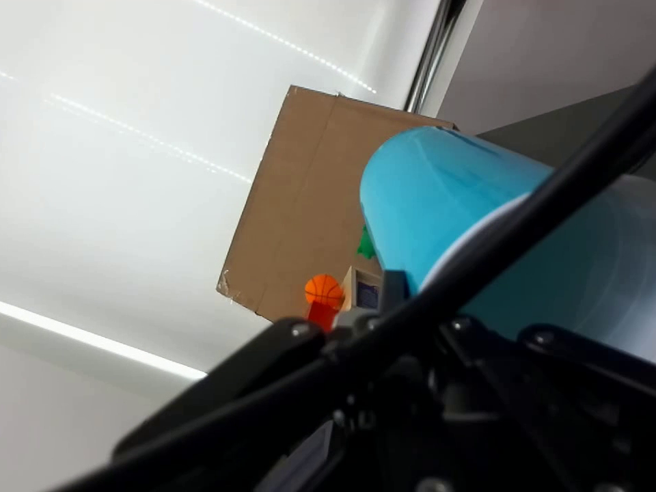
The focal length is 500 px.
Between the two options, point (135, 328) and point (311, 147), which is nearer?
point (311, 147)

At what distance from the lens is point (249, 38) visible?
4.125ft

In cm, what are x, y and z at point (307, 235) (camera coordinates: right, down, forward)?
(-4.3, -2.1, 100.7)

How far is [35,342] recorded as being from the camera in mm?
1299

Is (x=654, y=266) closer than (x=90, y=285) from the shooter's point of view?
Yes

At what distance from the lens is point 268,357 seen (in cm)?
11.2

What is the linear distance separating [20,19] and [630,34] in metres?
1.453

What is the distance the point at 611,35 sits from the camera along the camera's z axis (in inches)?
47.75

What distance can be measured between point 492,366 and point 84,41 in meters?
1.373

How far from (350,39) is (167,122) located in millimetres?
549

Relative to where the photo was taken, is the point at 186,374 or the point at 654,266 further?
the point at 186,374

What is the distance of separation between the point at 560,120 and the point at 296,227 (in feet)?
1.714

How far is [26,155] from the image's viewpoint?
122.4cm

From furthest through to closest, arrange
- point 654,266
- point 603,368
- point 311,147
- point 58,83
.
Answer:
point 58,83
point 311,147
point 654,266
point 603,368

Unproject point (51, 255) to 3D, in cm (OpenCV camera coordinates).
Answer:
(-71.4, 2.4, 126.6)

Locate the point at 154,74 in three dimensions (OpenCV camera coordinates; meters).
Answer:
(-0.433, -0.429, 1.235)

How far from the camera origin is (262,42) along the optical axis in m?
1.265

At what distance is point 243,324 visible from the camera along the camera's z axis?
1.322m

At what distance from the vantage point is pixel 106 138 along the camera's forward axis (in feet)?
4.059

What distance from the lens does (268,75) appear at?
1278 mm

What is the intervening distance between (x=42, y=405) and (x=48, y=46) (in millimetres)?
873

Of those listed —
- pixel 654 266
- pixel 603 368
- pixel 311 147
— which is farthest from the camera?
pixel 311 147

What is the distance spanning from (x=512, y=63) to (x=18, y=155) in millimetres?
1226
